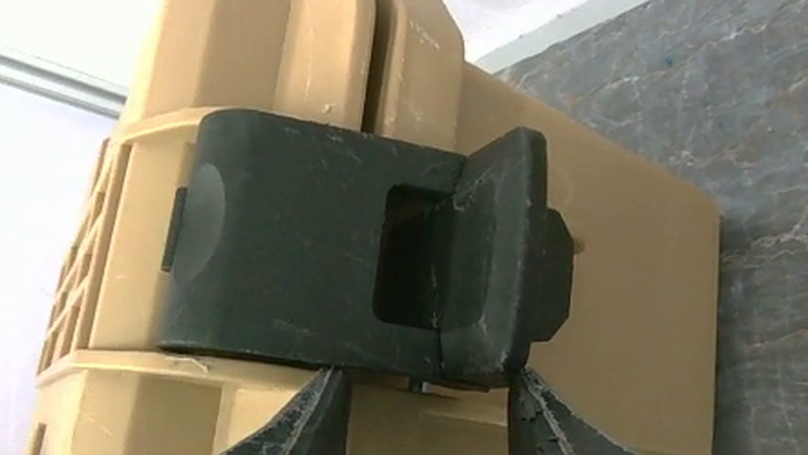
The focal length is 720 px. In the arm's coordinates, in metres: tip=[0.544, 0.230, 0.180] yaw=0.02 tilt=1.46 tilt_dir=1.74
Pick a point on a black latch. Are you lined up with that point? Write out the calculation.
Black latch: pixel (335, 247)
Spot straight below the gripper: (429, 386)
Offset right in the image ≈ -0.003 m
Offset up in the image ≈ 0.028 m
Image right, in the arm's axes = (cos(yaw), sin(yaw)) = (cos(0.02), sin(0.02)) = (1.000, 0.020)
Image up, in the arm's axes = (-sin(yaw), cos(yaw)) = (-0.020, 1.000)
Move = offset right × image right + offset up × image up = -0.003 × (1.000, 0.020) + 0.028 × (-0.020, 1.000) = (-0.004, 0.028) m
New position = tip + move = (0.544, 0.230) + (-0.004, 0.028) = (0.540, 0.258) m
Distance to move = √((-0.004)² + 0.028²) = 0.028 m
Lined up (within 0.02 m)? 0.028 ≥ 0.02, so no
